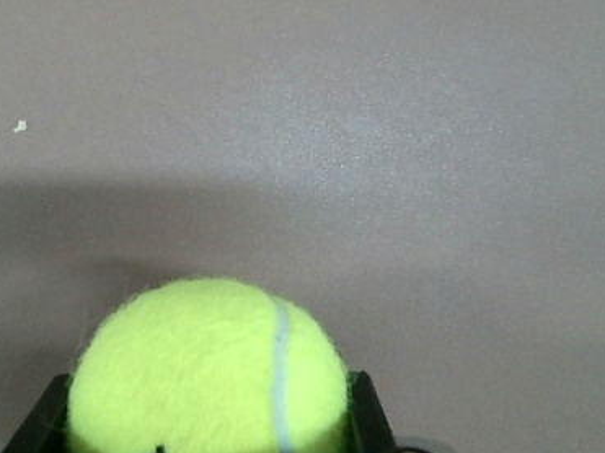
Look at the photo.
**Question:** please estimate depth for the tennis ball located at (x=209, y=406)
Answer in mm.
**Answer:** approximately 126 millimetres

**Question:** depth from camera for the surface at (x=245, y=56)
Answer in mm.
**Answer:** approximately 221 millimetres

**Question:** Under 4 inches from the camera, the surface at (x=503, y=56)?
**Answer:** no

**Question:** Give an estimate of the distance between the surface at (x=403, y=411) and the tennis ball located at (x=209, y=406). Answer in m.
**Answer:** approximately 0.128 metres

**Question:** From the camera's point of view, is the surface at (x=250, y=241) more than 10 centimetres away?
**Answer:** yes

